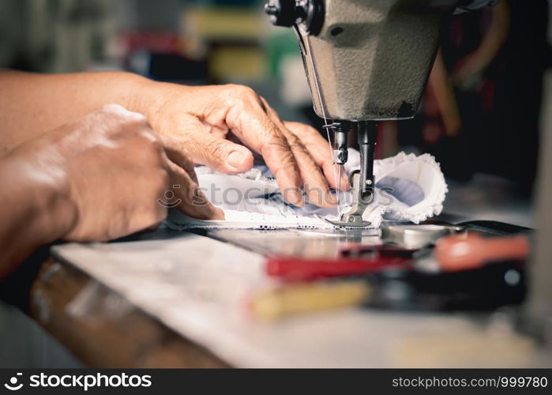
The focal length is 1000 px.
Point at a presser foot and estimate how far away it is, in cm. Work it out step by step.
Pixel: (350, 222)
Endpoints: (324, 220), (371, 223)
Apparent span = √((371 − 324)² + (223 − 220)²) = 47 px
Real span ≈ 3.0 cm
Depth = focal length × real span / apparent span = 1000 × 3.0 / 47 = 63.8 cm
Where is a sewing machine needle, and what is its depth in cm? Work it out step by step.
Pixel: (339, 191)
Endpoints: (339, 164), (339, 216)
Apparent span = 216 − 164 = 52 px
Real span ≈ 3.5 cm
Depth = focal length × real span / apparent span = 1000 × 3.5 / 52 = 67.3 cm
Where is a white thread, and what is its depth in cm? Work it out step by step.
Pixel: (324, 117)
Endpoints: (295, 25), (339, 216)
Apparent span = √((339 − 295)² + (216 − 25)²) = 196 px
Real span ≈ 13.4 cm
Depth = focal length × real span / apparent span = 1000 × 13.4 / 196 = 68.4 cm
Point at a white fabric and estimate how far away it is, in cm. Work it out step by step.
Pixel: (268, 208)
Endpoints: (171, 211), (446, 187)
Apparent span = √((446 − 171)² + (211 − 187)²) = 276 px
Real span ≈ 18.3 cm
Depth = focal length × real span / apparent span = 1000 × 18.3 / 276 = 66.3 cm
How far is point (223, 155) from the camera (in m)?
0.672
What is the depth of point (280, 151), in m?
0.672
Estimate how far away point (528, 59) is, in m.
0.835
